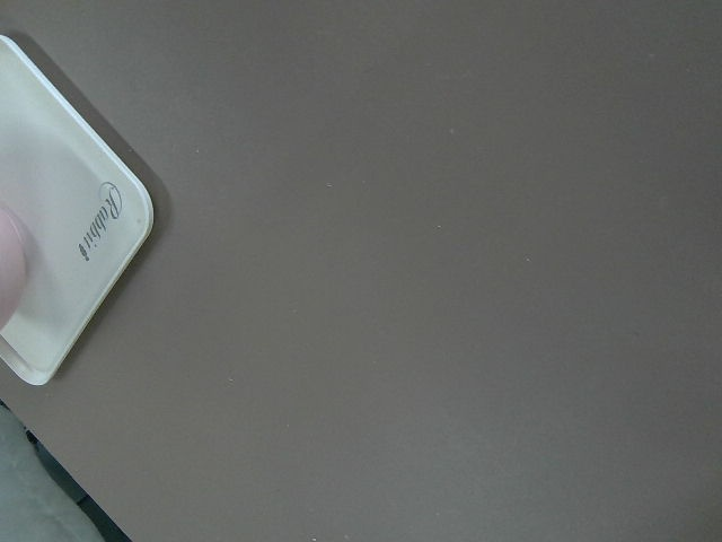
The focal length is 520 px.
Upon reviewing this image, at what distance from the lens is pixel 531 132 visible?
1.039 feet

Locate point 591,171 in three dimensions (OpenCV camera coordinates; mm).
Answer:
(137, -61, 312)

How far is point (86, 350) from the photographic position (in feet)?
1.742

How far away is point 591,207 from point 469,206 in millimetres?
73

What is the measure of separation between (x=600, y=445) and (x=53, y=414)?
0.562 m

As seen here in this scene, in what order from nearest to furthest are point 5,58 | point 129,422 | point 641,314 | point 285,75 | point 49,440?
point 641,314, point 285,75, point 5,58, point 129,422, point 49,440

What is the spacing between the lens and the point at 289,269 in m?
0.411

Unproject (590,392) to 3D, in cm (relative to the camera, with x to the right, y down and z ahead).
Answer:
(15.6, 8.1, 35.8)

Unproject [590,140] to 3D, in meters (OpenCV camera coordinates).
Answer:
(0.134, -0.078, 0.307)

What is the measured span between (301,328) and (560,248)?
20.7 cm

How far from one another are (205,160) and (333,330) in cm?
16.5

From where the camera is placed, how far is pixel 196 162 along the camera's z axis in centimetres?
40.9

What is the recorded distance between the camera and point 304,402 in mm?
452

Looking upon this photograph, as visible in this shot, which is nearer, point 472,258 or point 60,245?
point 472,258

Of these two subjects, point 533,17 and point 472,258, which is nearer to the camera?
point 533,17

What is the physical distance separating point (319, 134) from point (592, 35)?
0.178m

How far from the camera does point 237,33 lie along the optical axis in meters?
0.362

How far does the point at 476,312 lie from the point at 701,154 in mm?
162

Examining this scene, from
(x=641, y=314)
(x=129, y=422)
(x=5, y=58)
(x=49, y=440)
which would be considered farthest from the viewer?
(x=49, y=440)

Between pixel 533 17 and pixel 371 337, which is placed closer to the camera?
pixel 533 17

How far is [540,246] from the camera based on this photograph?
0.337 m

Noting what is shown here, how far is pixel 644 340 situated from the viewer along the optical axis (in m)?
0.334

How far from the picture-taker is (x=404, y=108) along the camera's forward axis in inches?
13.34
